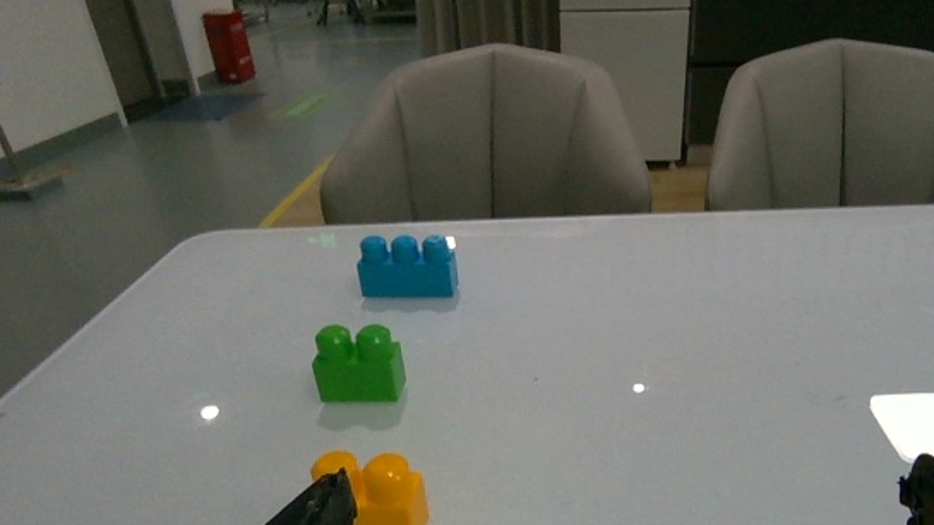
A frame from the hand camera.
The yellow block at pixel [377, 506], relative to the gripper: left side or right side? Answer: left
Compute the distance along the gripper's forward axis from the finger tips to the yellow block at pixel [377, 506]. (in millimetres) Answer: about 213 mm
